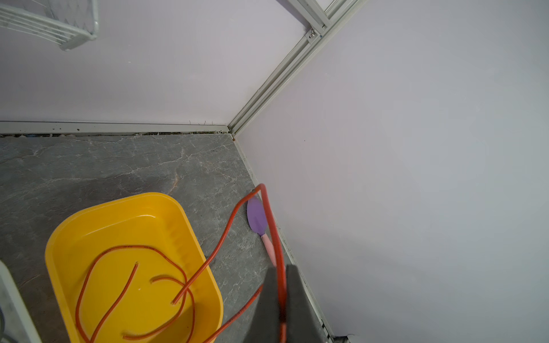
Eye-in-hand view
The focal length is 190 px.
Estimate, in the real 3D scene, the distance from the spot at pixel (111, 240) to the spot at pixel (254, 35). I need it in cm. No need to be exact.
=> 45 cm.
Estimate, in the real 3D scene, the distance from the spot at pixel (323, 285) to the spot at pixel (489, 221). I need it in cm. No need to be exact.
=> 43 cm.
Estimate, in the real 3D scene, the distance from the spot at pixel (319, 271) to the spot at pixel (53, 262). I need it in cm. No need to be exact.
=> 58 cm.
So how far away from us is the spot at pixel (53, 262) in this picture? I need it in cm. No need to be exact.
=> 22 cm.
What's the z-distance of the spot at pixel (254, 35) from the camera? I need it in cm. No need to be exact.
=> 42 cm.
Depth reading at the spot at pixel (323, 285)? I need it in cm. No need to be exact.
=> 60 cm.
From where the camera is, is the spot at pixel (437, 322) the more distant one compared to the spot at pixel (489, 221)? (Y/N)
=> Y.
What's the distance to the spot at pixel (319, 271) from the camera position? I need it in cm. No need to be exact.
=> 60 cm.
